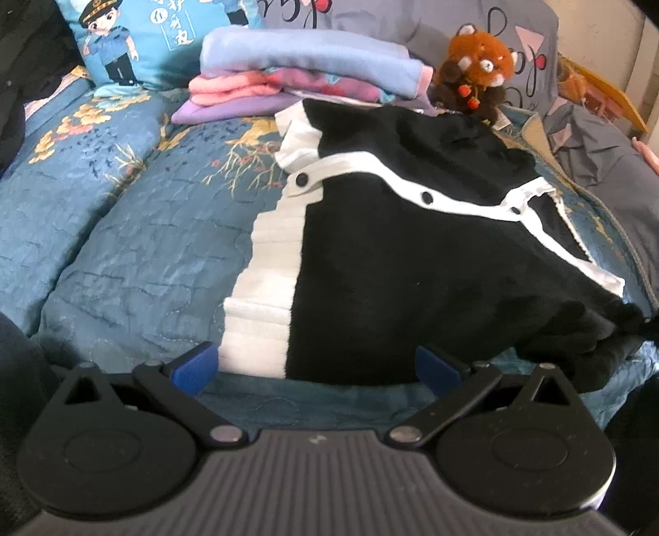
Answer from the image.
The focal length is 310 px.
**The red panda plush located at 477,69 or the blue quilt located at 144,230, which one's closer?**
The blue quilt.

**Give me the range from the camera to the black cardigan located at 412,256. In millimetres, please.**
It's about 205 mm away.

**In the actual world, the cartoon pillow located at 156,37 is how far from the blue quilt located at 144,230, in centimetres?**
Just about 44.7 cm.

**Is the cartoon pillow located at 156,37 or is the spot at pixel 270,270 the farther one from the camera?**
It would be the cartoon pillow located at 156,37.

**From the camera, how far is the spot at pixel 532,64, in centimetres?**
It's about 52.5 cm away.

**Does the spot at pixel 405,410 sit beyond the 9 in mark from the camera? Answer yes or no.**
No

